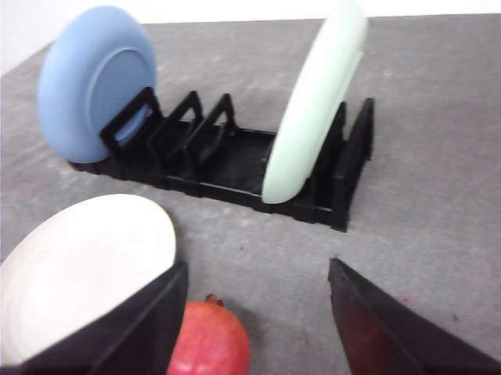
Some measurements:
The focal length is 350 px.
the blue plate near [99, 62] span across	108 millimetres
real length of the blue plate near [99, 62]	175 millimetres
the pomegranate range from camera	239 millimetres
